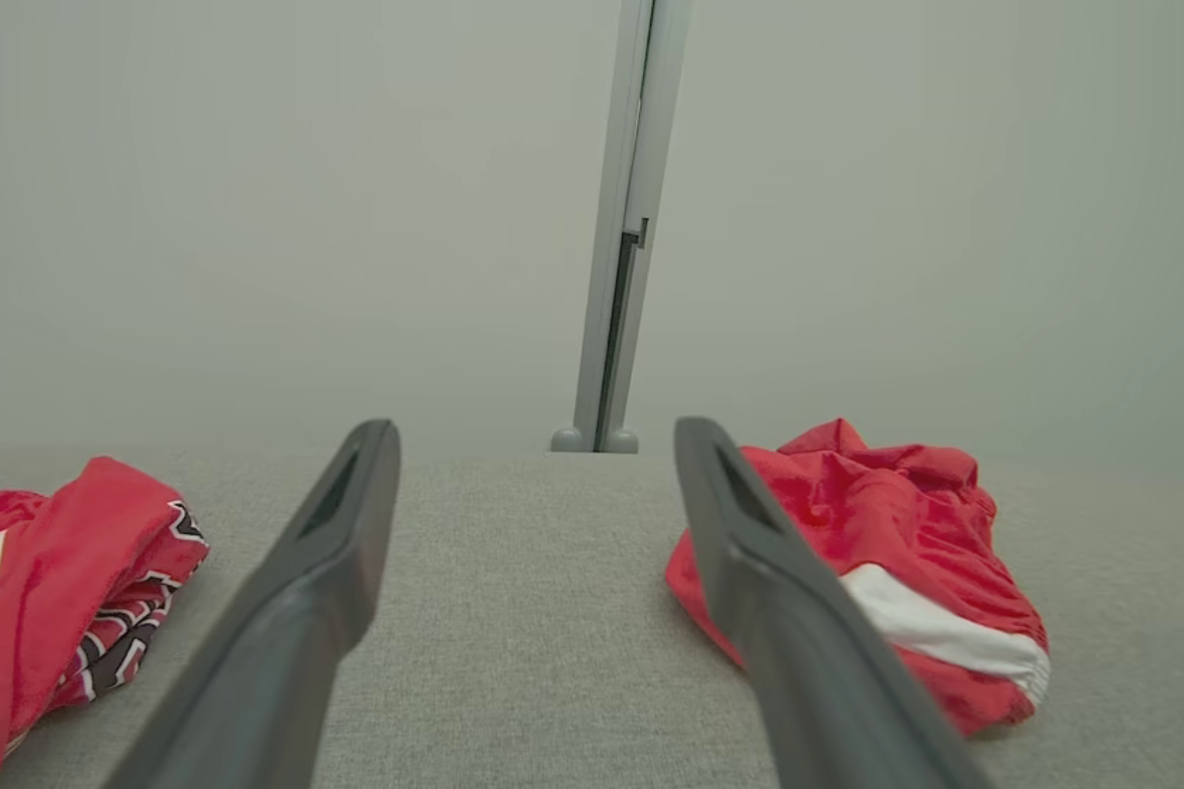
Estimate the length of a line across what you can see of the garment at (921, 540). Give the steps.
Actual size ≈ 16.1 cm
Edge pixels: (828, 424), (1044, 692)
Apparent size = √((1044 − 828)² + (692 − 424)²) = 344 px
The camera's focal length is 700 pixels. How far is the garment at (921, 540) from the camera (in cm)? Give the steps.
Distance from the camera = focal length × actual size / apparent size = 700 × 16.1 / 344 = 32.8 cm
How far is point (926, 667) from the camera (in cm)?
27.0
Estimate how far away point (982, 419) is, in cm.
93.3
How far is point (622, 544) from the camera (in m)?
0.396
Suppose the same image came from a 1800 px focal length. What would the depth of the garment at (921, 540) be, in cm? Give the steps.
Distance from the camera = focal length × actual size / apparent size = 1800 × 16.1 / 344 = 84.2 cm
